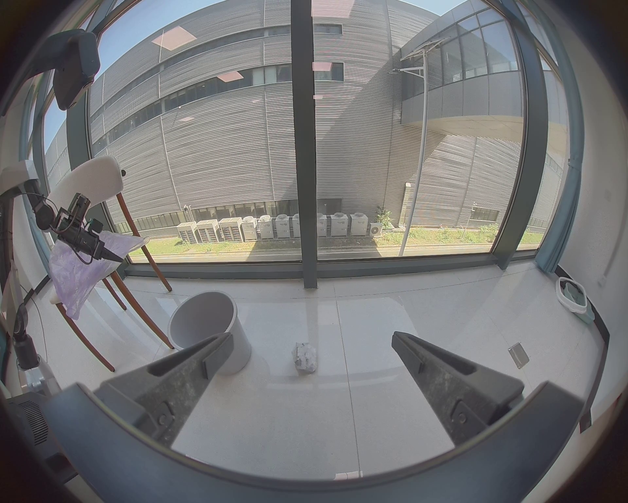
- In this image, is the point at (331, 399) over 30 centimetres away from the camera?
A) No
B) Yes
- B
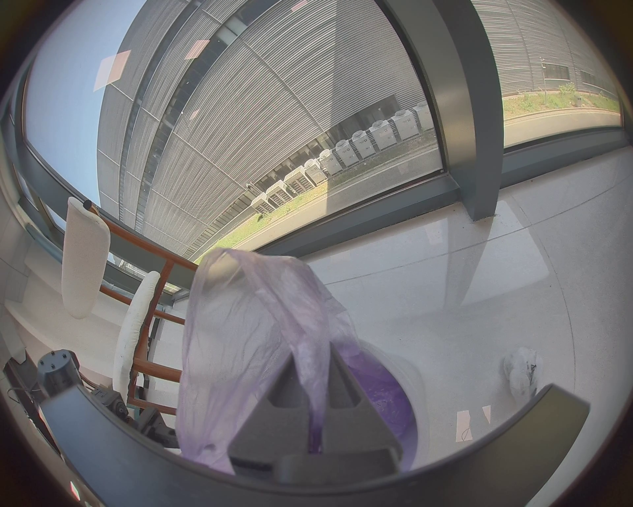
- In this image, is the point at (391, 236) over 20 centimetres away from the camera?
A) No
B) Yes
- B
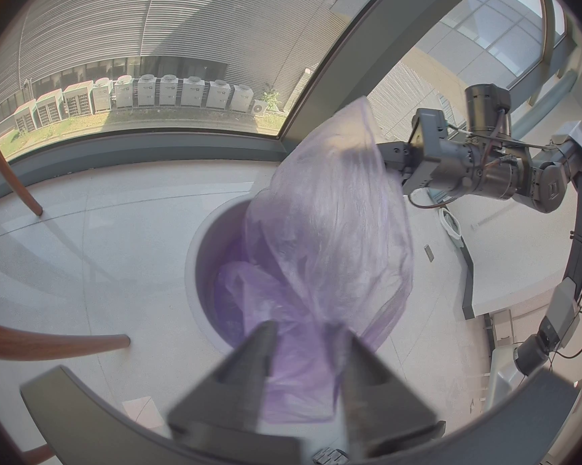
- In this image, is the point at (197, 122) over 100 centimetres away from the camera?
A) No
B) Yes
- A
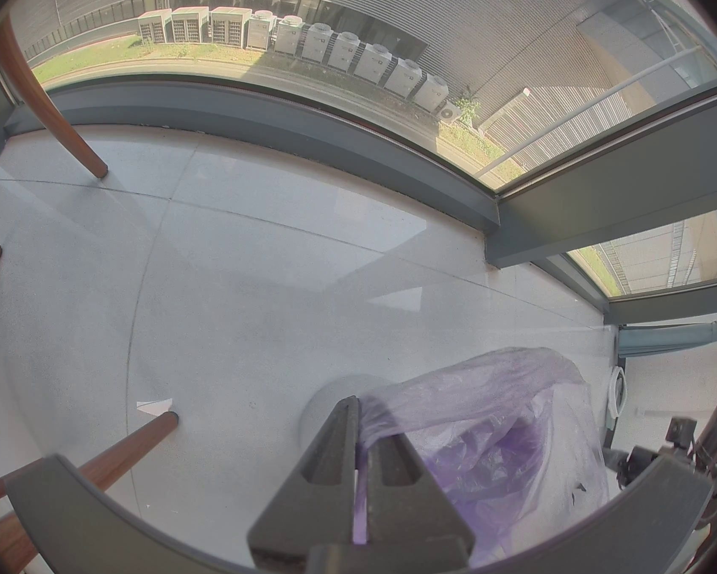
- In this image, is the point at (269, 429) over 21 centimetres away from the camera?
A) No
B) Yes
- B
